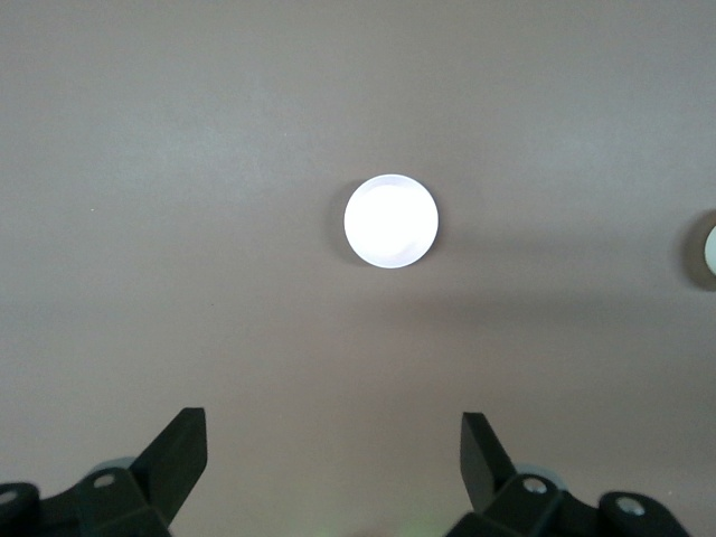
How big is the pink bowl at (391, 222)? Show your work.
Real size ≈ 12.3 cm
Endpoints: (344, 222), (439, 222)
Apparent size = 439 − 344 = 95 px
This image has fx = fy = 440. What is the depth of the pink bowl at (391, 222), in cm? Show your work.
Distance = focal length × real size / apparent size = 440 × 12.3 / 95 = 57.0 cm
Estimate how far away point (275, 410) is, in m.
0.644
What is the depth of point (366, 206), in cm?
58.3
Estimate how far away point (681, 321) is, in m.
0.622
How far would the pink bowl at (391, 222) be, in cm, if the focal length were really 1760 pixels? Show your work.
Distance = focal length × real size / apparent size = 1760 × 12.3 / 95 = 227.9 cm
